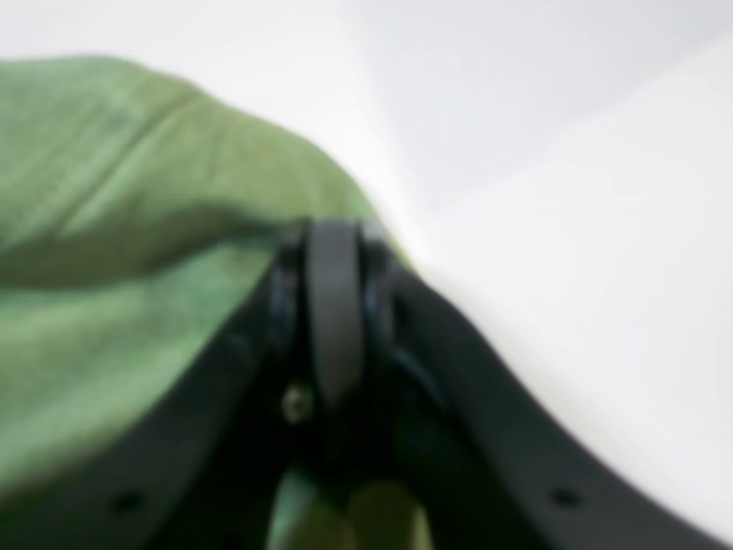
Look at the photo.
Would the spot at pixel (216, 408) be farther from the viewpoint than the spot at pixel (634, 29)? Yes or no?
no
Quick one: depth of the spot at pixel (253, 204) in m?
0.117 meters from the camera.
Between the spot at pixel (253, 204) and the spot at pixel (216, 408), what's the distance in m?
My estimate is 0.056 meters.
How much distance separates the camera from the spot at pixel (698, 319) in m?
0.115 meters from the camera.
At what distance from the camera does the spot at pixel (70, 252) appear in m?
Looks like 0.115 meters.
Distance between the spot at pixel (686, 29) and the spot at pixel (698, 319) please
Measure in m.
Roughly 0.072 meters.
